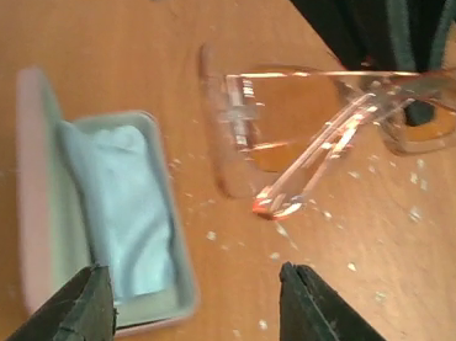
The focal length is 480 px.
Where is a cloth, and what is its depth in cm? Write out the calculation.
Position in the image: (128, 220)
Edge pixels: (86, 213), (162, 193)
Apparent span = √((162 - 86)² + (213 - 193)²) = 79 px
Real span ≈ 5.7 cm
Depth = focal length · real span / apparent span = 480 · 5.7 / 79 = 34.6 cm
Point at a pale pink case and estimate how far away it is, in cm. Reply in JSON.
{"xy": [52, 227], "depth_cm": 25.4}
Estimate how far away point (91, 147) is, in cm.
35.7
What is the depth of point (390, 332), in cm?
31.3
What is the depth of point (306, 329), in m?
0.076
